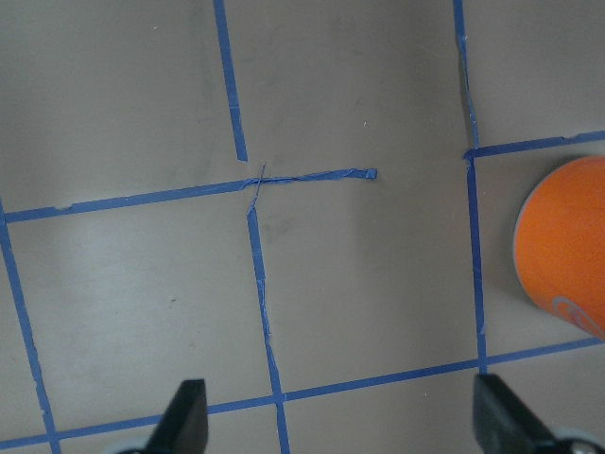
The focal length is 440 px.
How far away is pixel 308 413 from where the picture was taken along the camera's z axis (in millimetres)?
488

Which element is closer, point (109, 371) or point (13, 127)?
point (13, 127)

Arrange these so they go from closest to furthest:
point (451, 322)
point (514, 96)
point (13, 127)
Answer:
point (13, 127), point (514, 96), point (451, 322)

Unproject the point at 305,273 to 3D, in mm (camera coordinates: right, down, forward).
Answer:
(2, 48, 463)

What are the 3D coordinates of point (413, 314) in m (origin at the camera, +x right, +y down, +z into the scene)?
(0.121, 0.094, 0.482)

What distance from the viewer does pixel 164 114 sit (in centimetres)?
42.6

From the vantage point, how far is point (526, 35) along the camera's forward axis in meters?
0.447

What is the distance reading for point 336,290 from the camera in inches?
18.49

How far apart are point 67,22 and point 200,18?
12.2 cm

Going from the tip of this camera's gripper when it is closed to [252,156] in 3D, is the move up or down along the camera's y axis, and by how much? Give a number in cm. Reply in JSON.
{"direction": "up", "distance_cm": 13.0}

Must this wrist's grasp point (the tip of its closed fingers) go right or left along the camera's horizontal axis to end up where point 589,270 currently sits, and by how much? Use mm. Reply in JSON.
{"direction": "right", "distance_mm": 221}

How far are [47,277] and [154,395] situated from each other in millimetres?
165

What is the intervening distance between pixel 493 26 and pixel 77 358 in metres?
0.546

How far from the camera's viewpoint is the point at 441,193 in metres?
0.464

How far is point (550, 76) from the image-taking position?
456 millimetres

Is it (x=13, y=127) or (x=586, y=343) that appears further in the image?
(x=586, y=343)

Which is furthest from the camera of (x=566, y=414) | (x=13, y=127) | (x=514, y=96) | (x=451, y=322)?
(x=566, y=414)

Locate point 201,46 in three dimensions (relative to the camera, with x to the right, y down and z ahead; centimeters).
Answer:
(-9.7, -17.4, 41.9)

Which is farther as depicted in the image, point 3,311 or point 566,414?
point 566,414

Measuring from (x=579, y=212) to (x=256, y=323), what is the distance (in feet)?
1.062

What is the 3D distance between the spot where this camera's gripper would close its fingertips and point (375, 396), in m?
0.364

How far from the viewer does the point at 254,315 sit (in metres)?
0.465

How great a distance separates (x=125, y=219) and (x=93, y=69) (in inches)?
5.72

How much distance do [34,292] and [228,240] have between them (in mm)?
201

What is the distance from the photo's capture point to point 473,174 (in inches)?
18.28

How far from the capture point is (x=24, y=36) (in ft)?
1.323

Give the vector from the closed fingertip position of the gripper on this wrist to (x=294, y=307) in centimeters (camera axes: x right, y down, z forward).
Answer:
(-2.2, 2.7, 30.7)
